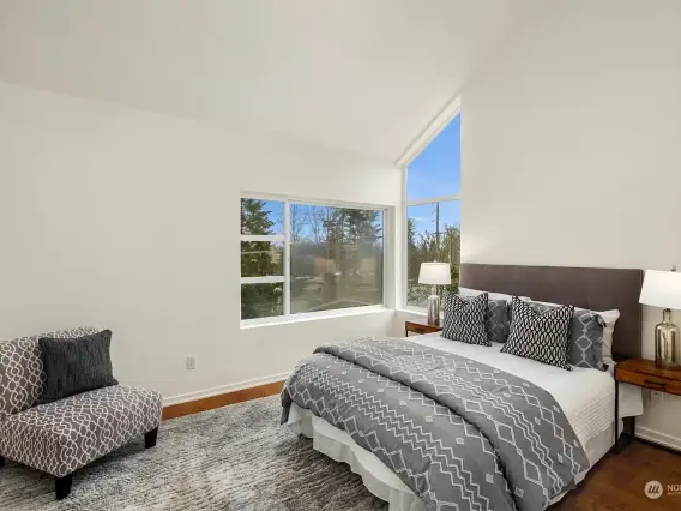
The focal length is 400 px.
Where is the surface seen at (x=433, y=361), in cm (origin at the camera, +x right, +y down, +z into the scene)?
(62, 70, 264)

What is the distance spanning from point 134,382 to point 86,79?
239cm

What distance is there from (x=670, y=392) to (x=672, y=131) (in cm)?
177

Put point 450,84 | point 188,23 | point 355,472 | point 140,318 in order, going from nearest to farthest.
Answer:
point 355,472 → point 188,23 → point 140,318 → point 450,84

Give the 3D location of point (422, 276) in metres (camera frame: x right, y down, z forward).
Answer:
(0.87, 0.22, 4.23)

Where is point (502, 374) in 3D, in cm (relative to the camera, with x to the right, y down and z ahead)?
(97, 71, 236)

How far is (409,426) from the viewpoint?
1.93 meters

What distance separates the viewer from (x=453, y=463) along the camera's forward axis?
1.70m

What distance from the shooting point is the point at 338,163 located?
4.60m

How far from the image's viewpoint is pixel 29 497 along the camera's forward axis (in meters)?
2.25

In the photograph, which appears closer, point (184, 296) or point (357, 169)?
point (184, 296)

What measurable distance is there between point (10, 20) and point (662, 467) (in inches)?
197

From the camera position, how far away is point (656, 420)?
2.85 meters

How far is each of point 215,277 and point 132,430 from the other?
5.01ft

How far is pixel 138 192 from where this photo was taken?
339 cm

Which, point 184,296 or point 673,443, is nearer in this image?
point 673,443

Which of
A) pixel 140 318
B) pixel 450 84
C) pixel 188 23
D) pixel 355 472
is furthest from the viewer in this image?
pixel 450 84

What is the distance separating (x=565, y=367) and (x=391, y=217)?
9.72 feet

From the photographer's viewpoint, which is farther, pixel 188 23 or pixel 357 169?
pixel 357 169

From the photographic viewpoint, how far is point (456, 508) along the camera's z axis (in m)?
1.62

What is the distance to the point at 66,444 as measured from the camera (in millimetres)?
2199

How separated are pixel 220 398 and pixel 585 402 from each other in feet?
9.57

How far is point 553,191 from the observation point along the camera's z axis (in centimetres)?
345
